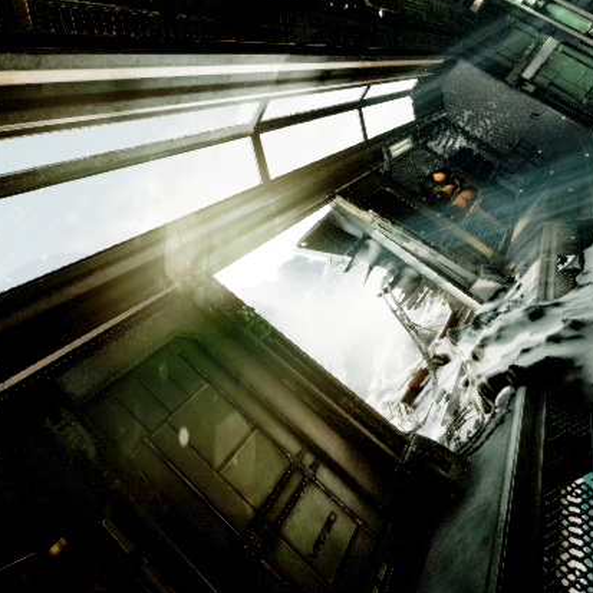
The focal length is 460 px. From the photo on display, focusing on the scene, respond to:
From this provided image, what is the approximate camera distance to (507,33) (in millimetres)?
12605

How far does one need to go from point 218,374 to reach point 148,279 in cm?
100

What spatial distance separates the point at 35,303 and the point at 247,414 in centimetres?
177

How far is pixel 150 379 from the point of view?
344cm

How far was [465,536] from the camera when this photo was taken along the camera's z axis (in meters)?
3.15

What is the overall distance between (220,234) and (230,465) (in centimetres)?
231

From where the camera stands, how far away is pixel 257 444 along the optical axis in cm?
353

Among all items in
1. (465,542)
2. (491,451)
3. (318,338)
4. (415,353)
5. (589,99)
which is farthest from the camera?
(318,338)

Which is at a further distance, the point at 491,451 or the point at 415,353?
the point at 415,353

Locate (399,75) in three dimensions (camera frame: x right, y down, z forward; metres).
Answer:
(2.04, -4.43, 9.11)

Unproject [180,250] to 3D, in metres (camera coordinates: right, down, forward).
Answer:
(-1.10, -0.43, 4.18)

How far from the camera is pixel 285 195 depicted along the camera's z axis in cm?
584

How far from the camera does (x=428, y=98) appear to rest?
12358 mm

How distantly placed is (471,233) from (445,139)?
547cm

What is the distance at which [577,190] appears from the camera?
9062 millimetres

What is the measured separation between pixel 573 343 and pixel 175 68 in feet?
12.6

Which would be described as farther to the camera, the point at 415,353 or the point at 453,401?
the point at 415,353

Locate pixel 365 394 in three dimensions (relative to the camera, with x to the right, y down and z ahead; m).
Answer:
(2.72, 3.95, 19.85)

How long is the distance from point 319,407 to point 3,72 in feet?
10.5

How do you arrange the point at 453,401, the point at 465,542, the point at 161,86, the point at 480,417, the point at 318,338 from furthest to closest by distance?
the point at 318,338, the point at 453,401, the point at 480,417, the point at 161,86, the point at 465,542

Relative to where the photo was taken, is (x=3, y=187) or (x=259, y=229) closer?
(x=3, y=187)

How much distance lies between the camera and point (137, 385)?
11.0ft

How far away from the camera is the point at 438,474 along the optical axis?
11.9 ft
